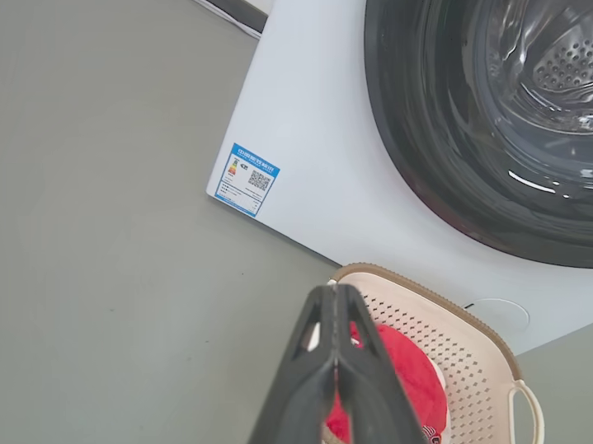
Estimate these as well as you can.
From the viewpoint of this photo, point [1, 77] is 26.1 inches away.
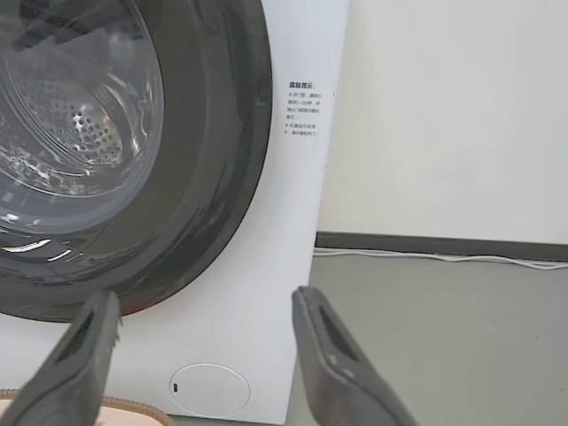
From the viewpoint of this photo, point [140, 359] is 22.3 inches away.
